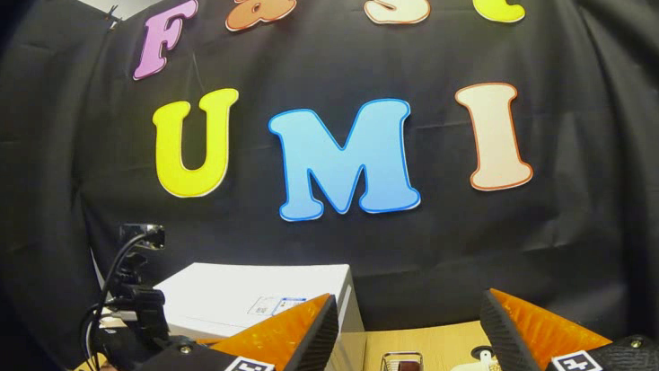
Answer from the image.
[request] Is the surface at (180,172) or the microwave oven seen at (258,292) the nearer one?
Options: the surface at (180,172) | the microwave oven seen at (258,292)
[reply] the microwave oven seen at (258,292)
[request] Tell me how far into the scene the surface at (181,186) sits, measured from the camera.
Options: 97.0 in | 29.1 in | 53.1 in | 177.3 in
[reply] 29.1 in
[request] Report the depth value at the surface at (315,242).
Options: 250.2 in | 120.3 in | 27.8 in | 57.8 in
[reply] 27.8 in
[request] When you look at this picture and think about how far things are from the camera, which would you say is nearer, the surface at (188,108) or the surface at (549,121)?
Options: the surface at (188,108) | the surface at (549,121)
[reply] the surface at (549,121)
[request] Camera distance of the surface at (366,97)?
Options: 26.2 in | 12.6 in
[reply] 26.2 in
